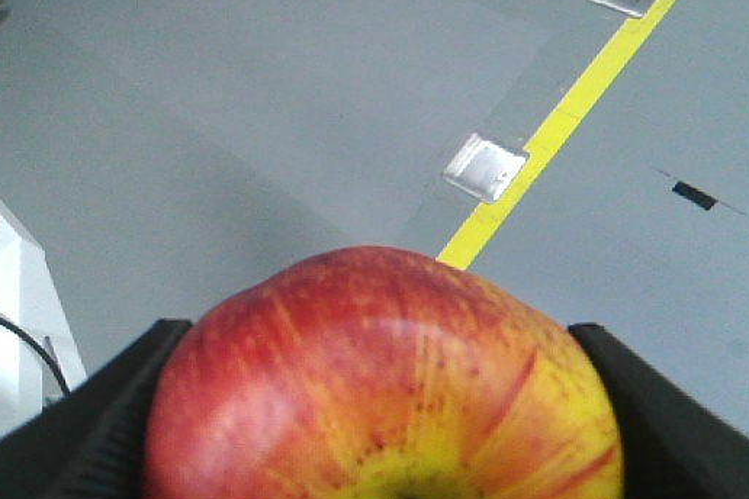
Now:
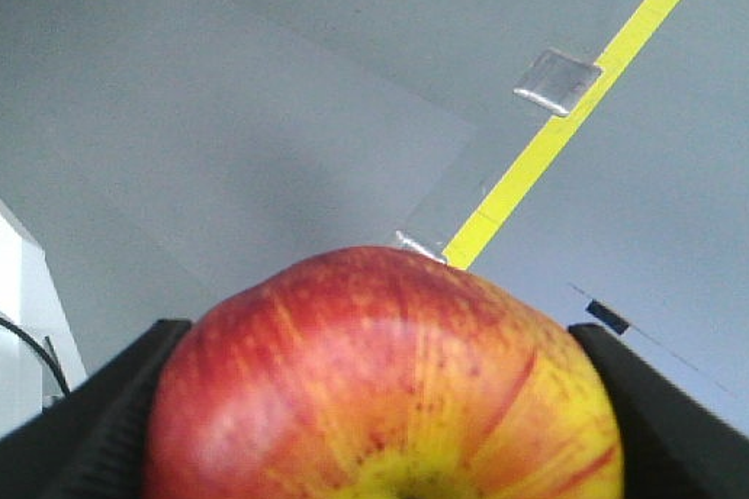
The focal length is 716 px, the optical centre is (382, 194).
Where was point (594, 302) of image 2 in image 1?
[680, 183]
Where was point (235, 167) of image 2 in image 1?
[309, 83]
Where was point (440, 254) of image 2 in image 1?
[520, 151]
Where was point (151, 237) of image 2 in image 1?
[228, 150]
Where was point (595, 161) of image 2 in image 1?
[673, 57]
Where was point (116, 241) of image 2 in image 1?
[194, 155]
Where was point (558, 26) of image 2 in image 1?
out of view
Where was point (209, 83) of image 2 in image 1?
[276, 8]
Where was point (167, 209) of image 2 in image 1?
[243, 124]
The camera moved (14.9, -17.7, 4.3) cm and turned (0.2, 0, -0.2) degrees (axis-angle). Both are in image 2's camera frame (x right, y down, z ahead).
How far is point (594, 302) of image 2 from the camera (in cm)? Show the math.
In image 1: (680, 183)
Lens distortion: small
Corrected for the turn = (680, 183) rotated by (-0.2, 0, 0.2) degrees = (680, 187)
Parallax in y = 187 − 302 = -115 px
Pixels from centre = 187 − 194 = -7 px
Depth = (focal length × move down − pixels from centre × move ahead) / parallax = (716 × (-17.7) − (-7) × 4.3) / (-115) = (-12673.2 − (-30.1)) / (-115) = -12643.1 / (-115) = 109.9 cm
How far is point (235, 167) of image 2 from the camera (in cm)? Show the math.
In image 1: (309, 83)
Lens distortion: small
Corrected for the turn = (309, 83) rotated by (-0.2, 0, 0.2) degrees = (309, 85)
Parallax in y = 85 − 167 = -82 px
Pixels from centre = 85 − 194 = -109 px
Depth = (focal length × move down − pixels from centre × move ahead) / parallax = (716 × (-17.7) − (-109) × 4.3) / (-82) = (-12673.2 − (-468.7)) / (-82) = -12204.5 / (-82) = 148.8 cm
